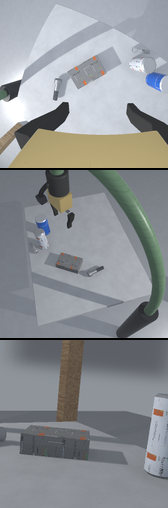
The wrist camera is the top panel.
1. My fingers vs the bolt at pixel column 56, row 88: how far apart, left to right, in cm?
17 left
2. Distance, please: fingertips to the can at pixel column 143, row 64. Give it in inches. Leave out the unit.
9
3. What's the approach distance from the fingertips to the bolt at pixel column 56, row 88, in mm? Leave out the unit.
271
